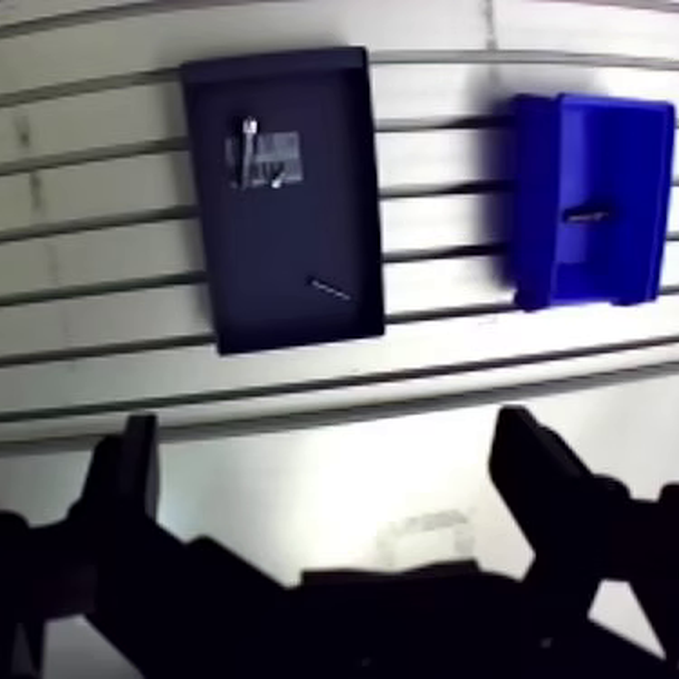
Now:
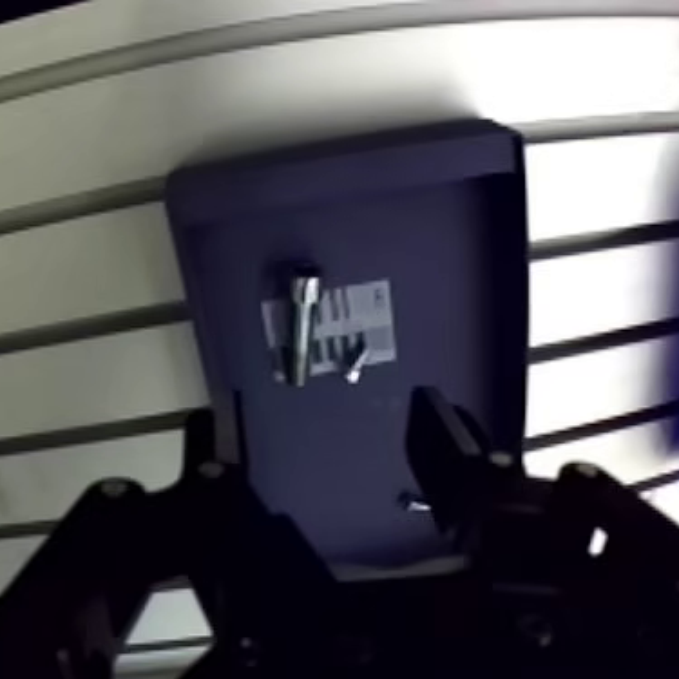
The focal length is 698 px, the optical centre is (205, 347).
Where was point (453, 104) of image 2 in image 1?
[337, 37]
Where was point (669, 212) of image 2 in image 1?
[475, 111]
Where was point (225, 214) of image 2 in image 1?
[210, 79]
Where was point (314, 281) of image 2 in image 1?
[254, 123]
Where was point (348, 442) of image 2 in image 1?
[274, 234]
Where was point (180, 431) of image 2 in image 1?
[177, 221]
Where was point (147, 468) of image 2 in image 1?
[154, 246]
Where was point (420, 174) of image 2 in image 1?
[311, 66]
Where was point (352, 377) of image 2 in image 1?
[274, 185]
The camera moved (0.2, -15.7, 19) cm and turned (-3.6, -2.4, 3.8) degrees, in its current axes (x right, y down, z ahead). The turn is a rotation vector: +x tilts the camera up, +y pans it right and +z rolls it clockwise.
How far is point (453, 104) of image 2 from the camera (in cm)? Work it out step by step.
In image 1: (337, 37)
Lens distortion: too large to triangulate
Depth ~ 23.6 cm
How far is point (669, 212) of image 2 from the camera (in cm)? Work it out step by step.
In image 1: (475, 111)
Lens distortion: too large to triangulate
Depth ~ 25.3 cm
